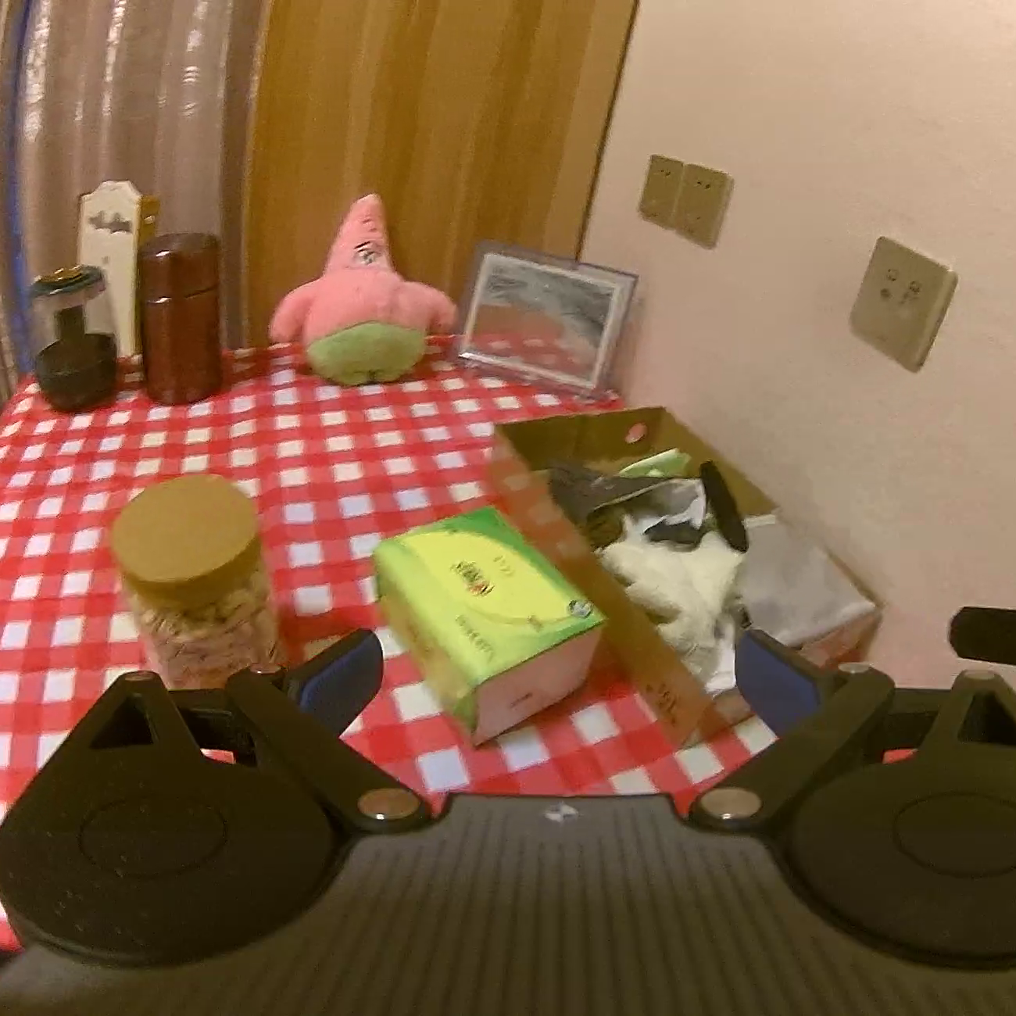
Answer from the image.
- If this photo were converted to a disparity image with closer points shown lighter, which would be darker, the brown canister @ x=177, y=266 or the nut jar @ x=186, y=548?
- the brown canister
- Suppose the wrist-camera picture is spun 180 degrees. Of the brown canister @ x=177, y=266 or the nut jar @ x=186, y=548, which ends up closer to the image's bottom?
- the brown canister
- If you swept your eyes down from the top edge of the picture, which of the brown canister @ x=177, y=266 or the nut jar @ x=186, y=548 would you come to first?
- the brown canister
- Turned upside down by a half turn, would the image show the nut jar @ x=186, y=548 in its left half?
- no
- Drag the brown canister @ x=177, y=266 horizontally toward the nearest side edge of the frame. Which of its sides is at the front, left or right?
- left
